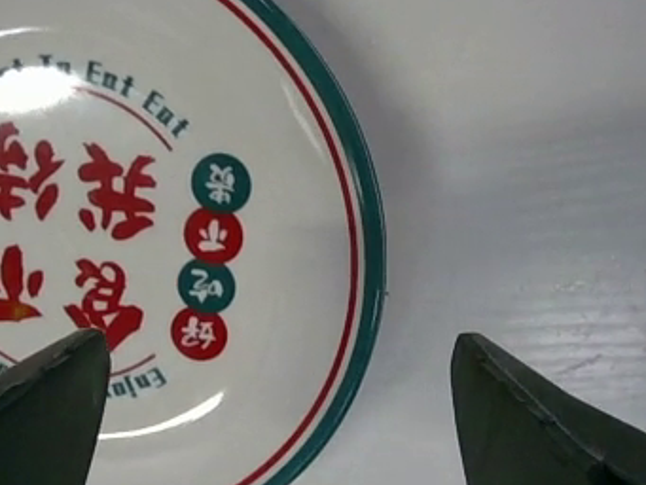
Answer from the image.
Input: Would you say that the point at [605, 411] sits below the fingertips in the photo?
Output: yes
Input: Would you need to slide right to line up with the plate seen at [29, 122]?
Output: no
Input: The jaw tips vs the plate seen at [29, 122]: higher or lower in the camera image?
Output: lower
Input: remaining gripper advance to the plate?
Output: 98 mm
